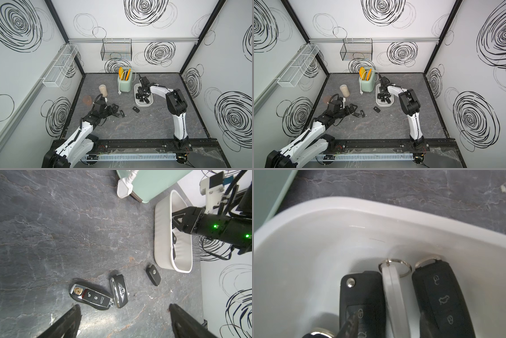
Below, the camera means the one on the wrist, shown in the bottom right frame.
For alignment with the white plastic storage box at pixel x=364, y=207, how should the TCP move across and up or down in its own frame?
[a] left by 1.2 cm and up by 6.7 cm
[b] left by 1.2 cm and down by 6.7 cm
a
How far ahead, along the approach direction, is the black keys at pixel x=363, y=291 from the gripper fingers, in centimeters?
1.7 cm
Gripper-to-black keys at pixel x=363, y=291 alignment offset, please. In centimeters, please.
Left by 2.0 cm and up by 0.3 cm
